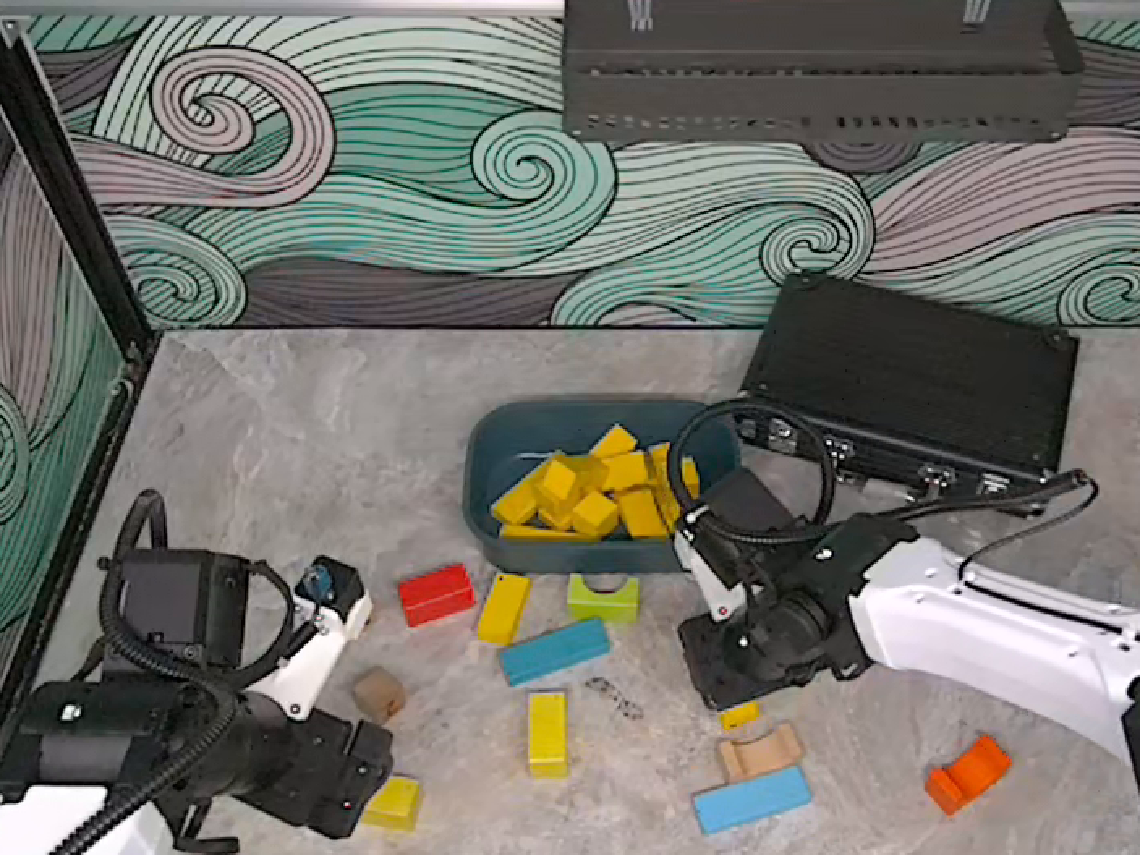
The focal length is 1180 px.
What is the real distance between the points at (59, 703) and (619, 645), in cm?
53.2
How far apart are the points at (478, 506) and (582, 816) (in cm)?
30.1
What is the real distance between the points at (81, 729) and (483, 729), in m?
0.46
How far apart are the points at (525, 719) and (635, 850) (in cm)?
13.0
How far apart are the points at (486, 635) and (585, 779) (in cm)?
15.1
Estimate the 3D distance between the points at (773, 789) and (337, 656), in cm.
37.9
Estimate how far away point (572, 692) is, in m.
0.97
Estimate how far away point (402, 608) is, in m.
1.00
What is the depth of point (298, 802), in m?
0.68
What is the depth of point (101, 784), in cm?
50.1
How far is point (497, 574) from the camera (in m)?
1.03
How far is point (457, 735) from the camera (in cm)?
95.1
